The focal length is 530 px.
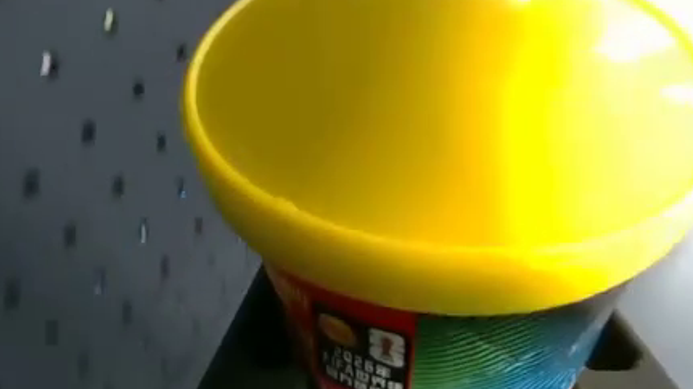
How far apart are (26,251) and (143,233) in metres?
0.050

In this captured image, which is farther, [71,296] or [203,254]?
[203,254]

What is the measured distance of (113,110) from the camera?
18.5cm

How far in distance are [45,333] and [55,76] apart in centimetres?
8.8

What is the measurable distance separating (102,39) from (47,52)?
1.9 cm

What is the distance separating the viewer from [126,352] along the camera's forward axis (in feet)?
0.737

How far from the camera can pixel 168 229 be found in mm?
228

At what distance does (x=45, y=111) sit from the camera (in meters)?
0.162

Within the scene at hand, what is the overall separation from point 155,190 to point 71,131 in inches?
1.87

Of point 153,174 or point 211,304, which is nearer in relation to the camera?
point 153,174

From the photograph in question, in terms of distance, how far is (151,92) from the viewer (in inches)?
7.80

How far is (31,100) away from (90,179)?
3.4cm

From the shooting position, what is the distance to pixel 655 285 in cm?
27.4

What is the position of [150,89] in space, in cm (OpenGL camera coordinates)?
(-7.0, 3.8, -19.7)

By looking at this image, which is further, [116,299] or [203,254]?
[203,254]

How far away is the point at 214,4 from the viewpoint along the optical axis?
214mm

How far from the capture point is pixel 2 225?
0.159 meters

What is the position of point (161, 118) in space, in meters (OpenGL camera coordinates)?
(-0.070, 0.029, -0.206)

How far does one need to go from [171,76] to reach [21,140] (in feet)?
0.200

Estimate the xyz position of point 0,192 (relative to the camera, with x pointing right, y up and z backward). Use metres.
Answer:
(-0.099, 0.000, -0.156)

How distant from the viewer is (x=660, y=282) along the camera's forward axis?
27.5cm
